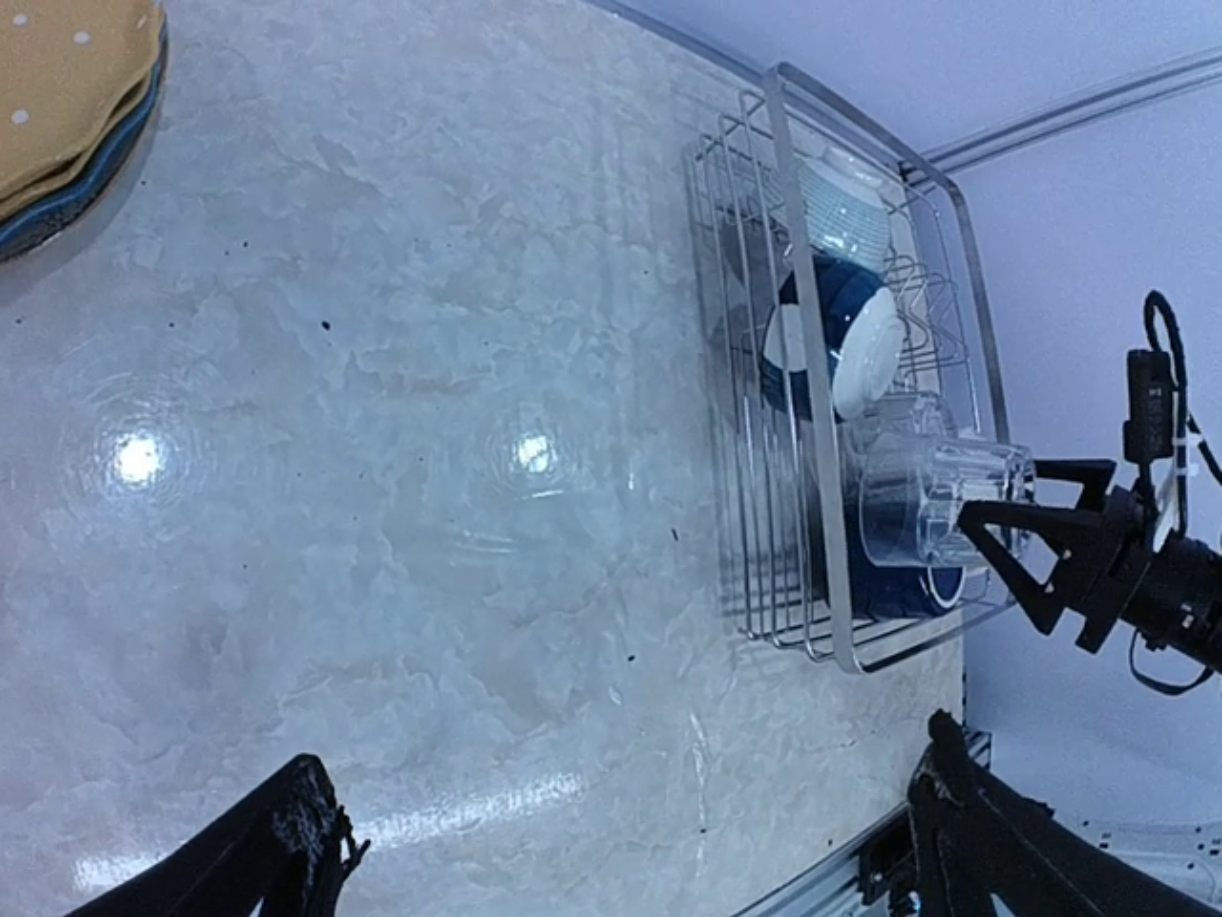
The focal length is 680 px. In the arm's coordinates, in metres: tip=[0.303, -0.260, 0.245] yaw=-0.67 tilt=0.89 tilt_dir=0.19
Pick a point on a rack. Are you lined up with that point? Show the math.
Rack: pixel (783, 459)
Going straight down, the gripper lands at: (296, 649)
Offset right in the image ≈ 0.348 m
Offset up in the image ≈ 0.118 m
Image right, in the arm's axes = (cos(yaw), sin(yaw)) = (cos(-0.67), sin(-0.67)) = (0.784, -0.621)
Image up, in the arm's axes = (-sin(yaw), cos(yaw)) = (0.621, 0.784)
Move = offset right · image right + offset up · image up = 0.348 · (0.784, -0.621) + 0.118 · (0.621, 0.784) = (0.346, -0.124) m
Goal = tip + move = (0.303, -0.260) + (0.346, -0.124) = (0.649, -0.384) m
Distance to move = √(0.346² + (-0.124)²) = 0.368 m
Lined up (within 0.02 m)? 0.368 ≥ 0.02, so no
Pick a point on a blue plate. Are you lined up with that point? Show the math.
Blue plate: pixel (48, 214)
Going straight down, the gripper lands at: (296, 649)
Offset right in the image ≈ -0.133 m
Offset up in the image ≈ 0.170 m
Image right, in the arm's axes = (cos(yaw), sin(yaw)) = (cos(-0.67), sin(-0.67)) = (0.784, -0.621)
Image up, in the arm's axes = (-sin(yaw), cos(yaw)) = (0.621, 0.784)
Move = offset right · image right + offset up · image up = -0.133 · (0.784, -0.621) + 0.170 · (0.621, 0.784) = (0.001, 0.216) m
Goal = tip + move = (0.303, -0.260) + (0.001, 0.216) = (0.304, -0.044) m
Distance to move = √(0.001² + 0.216²) = 0.216 m
Lined up (within 0.02 m)? 0.216 ≥ 0.02, so no
